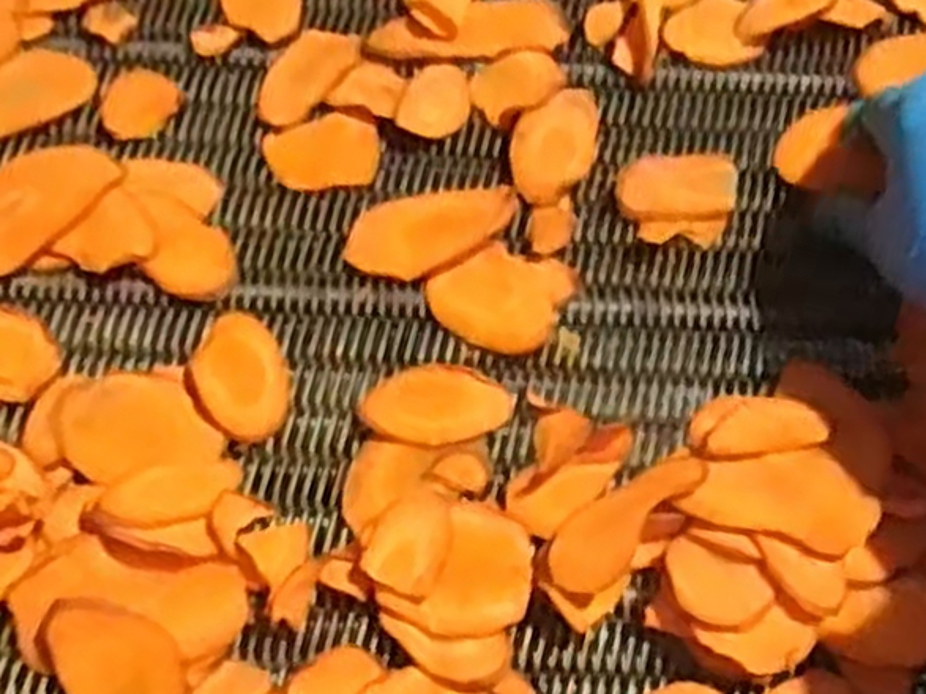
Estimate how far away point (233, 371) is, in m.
0.429
